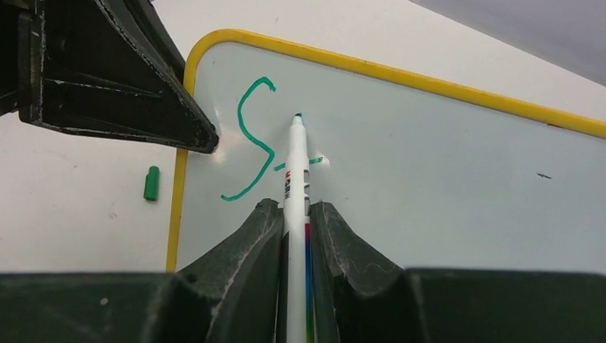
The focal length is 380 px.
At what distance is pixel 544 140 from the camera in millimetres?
162

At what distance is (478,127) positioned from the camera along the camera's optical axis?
167 mm

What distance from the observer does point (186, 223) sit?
22.2 centimetres

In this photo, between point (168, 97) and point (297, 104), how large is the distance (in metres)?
0.063

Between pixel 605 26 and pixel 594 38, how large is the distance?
0.070ft

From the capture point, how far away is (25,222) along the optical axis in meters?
0.391

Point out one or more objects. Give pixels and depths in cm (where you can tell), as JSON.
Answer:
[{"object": "white marker", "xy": [294, 174], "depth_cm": 14.8}, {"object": "short green dash", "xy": [316, 160]}]

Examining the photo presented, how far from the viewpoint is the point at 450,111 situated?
6.58 inches

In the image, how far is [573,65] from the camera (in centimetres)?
56.7

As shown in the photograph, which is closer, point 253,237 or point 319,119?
point 253,237

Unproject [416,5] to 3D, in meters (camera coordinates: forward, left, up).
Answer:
(0.631, -0.192, 0.281)

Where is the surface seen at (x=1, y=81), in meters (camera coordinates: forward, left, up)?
(0.159, 0.129, 0.038)

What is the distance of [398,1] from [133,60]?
57.6 cm

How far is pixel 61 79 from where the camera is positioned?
6.60 inches

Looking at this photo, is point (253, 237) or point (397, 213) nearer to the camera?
point (253, 237)

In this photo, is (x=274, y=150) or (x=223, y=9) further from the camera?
(x=223, y=9)

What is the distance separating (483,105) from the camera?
0.161 metres

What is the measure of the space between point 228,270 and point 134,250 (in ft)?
1.121
